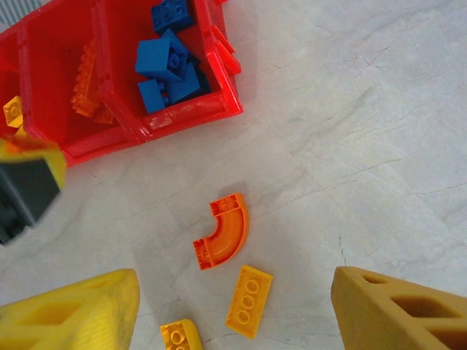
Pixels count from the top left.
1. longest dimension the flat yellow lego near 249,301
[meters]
Approx. 0.067 m
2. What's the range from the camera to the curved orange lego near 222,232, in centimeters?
Approx. 29.8 cm
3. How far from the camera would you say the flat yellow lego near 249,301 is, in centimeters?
Approx. 28.3 cm
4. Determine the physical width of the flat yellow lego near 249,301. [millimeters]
Approx. 32 mm
